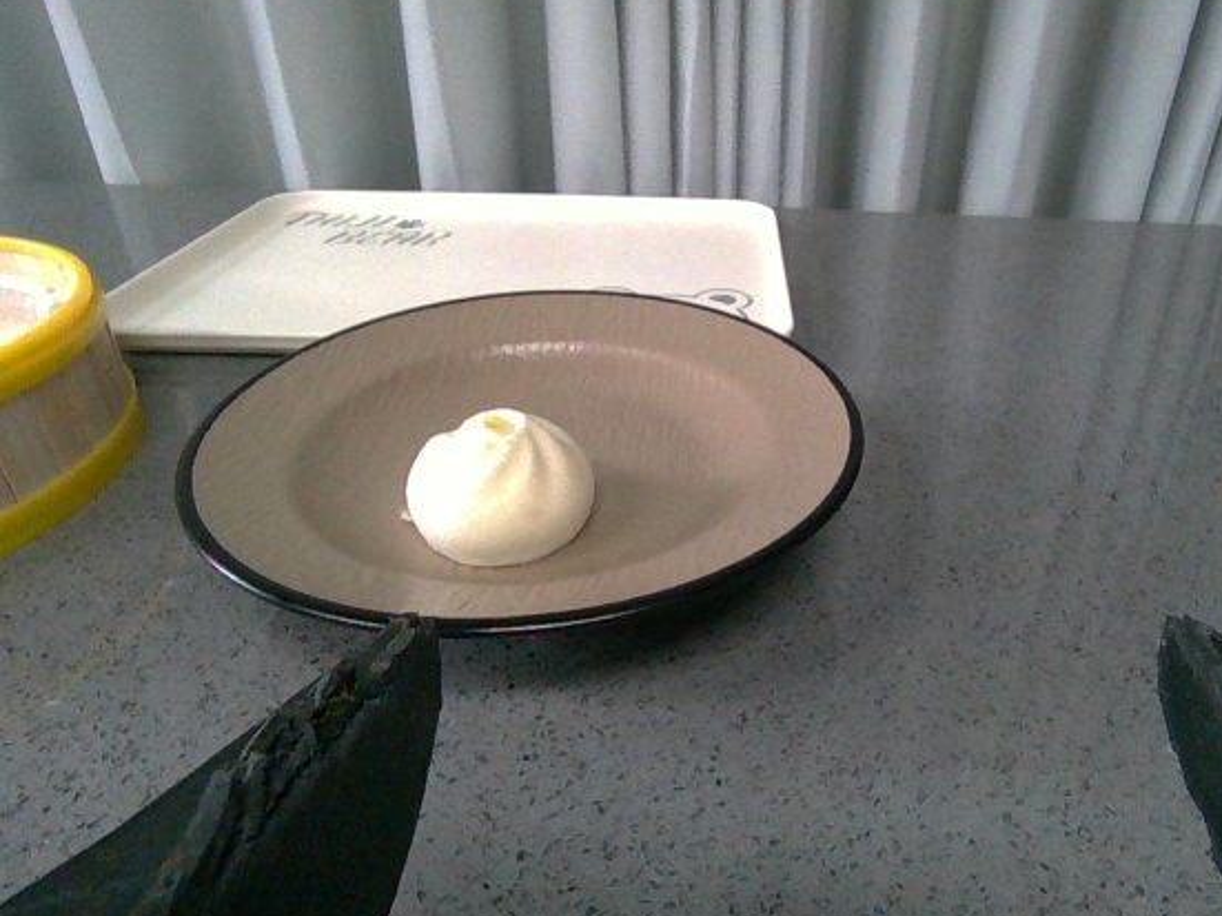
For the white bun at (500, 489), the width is 5.7 centimeters.
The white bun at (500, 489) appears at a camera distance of 26.0 centimeters.
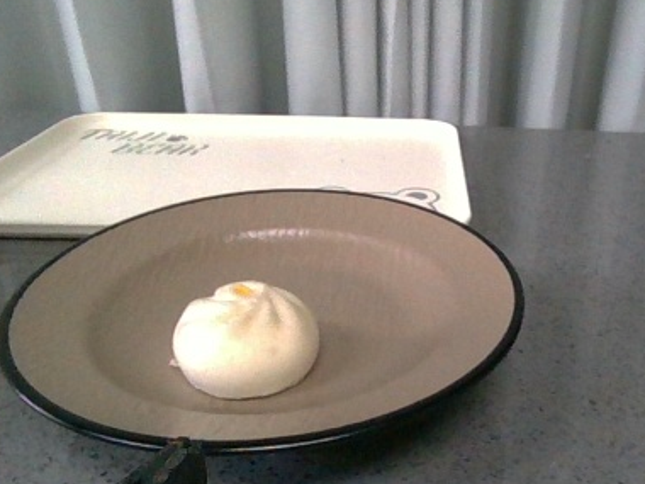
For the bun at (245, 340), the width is 5.9 centimeters.
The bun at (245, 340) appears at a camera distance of 26.0 centimeters.
